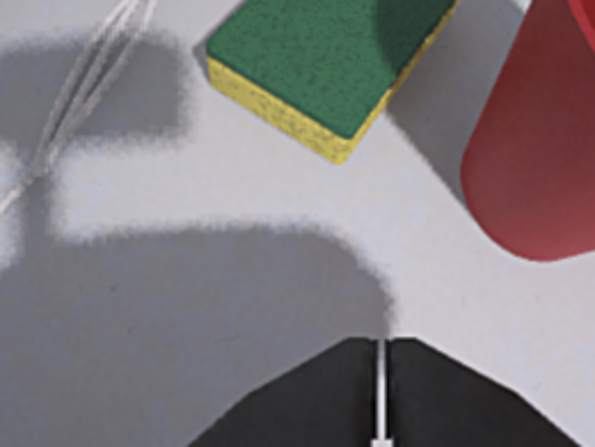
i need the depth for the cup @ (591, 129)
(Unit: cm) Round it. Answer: 9 cm
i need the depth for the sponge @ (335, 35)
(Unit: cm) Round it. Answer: 17 cm
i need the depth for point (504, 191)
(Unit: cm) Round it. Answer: 14 cm
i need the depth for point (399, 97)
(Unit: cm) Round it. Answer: 19 cm
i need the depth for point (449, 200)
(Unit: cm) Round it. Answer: 18 cm
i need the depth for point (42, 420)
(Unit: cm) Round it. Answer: 15 cm
